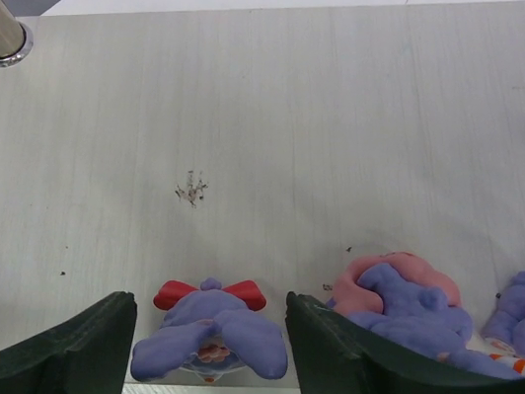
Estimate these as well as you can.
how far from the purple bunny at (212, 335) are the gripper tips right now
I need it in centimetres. 4.8 centimetres
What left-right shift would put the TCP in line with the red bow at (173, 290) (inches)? left 0.5 inches
